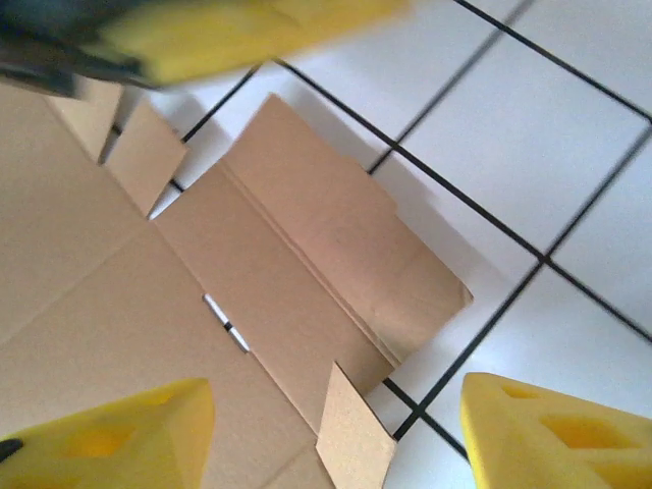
forward gap from the gripper tips along the approach axis to the plain brown corrugated paper box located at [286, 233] = 135 millimeters
L/R offset from the fingertips to the plain brown corrugated paper box = left 24 millimeters
